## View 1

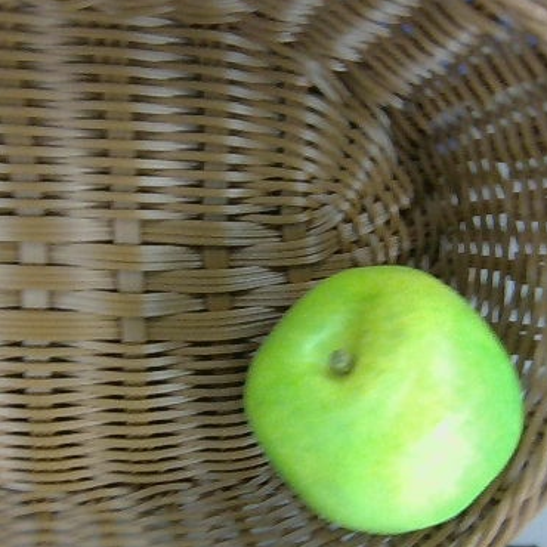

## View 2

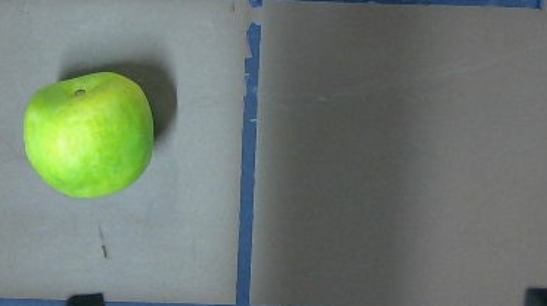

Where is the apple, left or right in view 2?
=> left
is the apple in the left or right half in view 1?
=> right
